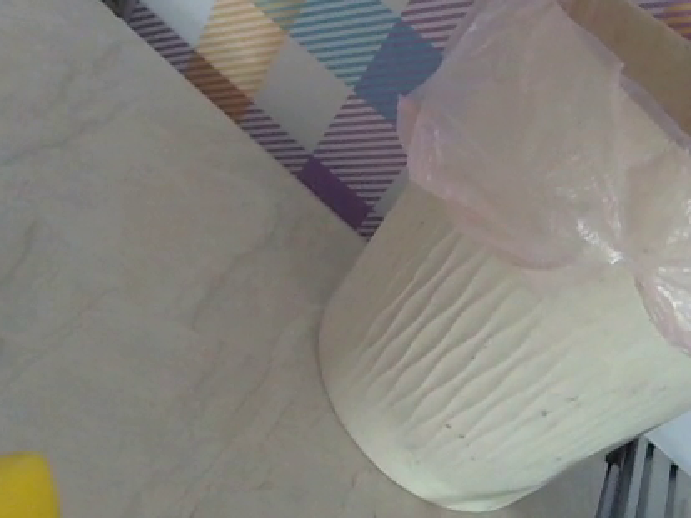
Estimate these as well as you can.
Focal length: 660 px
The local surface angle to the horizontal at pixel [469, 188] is 70 deg.
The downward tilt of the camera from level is 38 deg.
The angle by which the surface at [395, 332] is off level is 86 deg.
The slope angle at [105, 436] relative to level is 0 deg.
